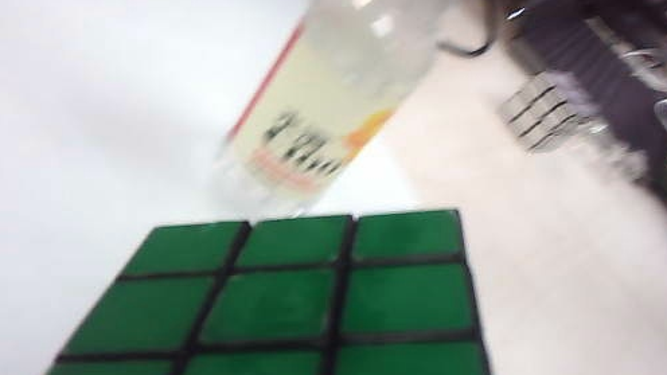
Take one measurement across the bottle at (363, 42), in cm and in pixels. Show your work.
True size ≈ 5.9 cm
Endpoints: (309, 8), (420, 78)
Apparent size = √((420 − 309)² + (78 − 8)²) = 131 px
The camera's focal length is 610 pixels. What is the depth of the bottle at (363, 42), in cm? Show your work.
Distance from the camera = focal length × true size ÷ apparent size = 610 × 5.9 ÷ 131 = 27.5 cm
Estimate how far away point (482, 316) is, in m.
0.414
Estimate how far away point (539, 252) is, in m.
0.510
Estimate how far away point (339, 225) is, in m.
0.105
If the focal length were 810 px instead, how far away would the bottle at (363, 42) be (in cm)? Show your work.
Distance from the camera = focal length × true size ÷ apparent size = 810 × 5.9 ÷ 131 = 36.5 cm
